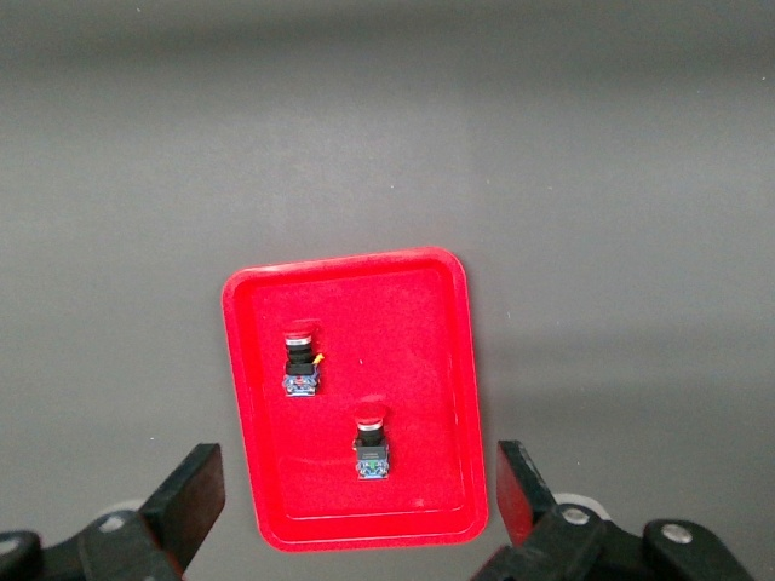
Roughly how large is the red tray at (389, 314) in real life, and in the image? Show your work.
True size ≈ 32.9 cm
Edge pixels: (341, 259), (369, 546)
Size in the image = √((369 - 341)² + (546 - 259)²) = 288 px
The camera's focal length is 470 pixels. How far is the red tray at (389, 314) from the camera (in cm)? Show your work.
Depth = focal length × true size / size in the image = 470 × 32.9 / 288 = 53.7 cm
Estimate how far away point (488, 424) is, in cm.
53.3
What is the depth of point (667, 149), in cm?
48.1
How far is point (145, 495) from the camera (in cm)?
57.8
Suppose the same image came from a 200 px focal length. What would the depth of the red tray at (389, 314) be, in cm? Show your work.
Depth = focal length × true size / size in the image = 200 × 32.9 / 288 = 22.8 cm
